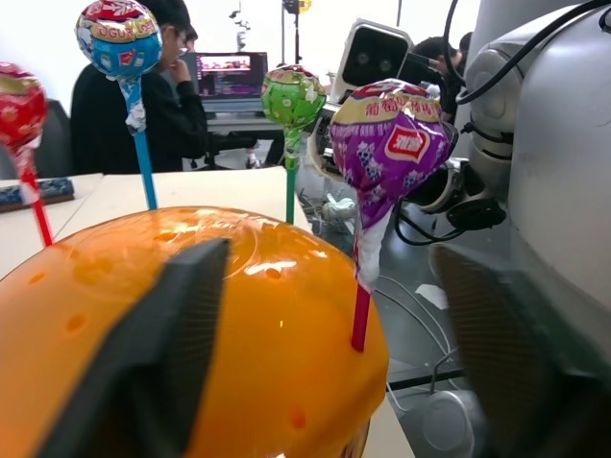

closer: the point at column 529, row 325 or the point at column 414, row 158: The point at column 529, row 325.
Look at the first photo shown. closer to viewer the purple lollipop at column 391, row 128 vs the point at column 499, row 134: The purple lollipop at column 391, row 128.
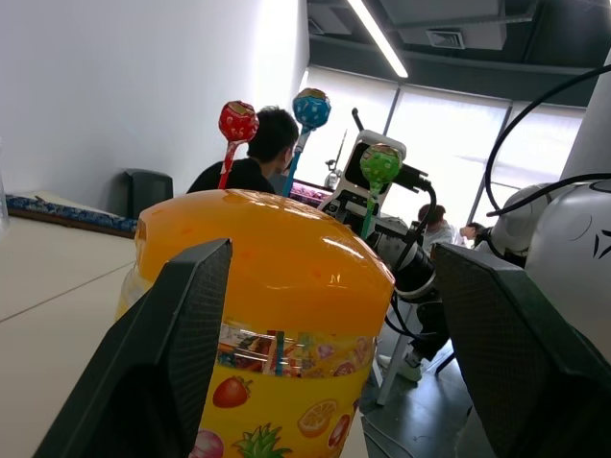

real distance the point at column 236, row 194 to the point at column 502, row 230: 0.30 m.
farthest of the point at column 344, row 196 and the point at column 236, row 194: The point at column 344, row 196.
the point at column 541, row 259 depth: 0.27 m.
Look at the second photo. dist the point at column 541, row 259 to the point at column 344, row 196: 0.16 m.
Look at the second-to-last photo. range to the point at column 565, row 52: 0.26 m.
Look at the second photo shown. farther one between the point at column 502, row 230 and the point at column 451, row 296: The point at column 502, row 230.
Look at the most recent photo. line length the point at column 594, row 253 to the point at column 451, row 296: 0.20 m.
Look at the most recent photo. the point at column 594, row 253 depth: 0.23 m.
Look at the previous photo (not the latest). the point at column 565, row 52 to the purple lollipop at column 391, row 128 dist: 0.24 m.
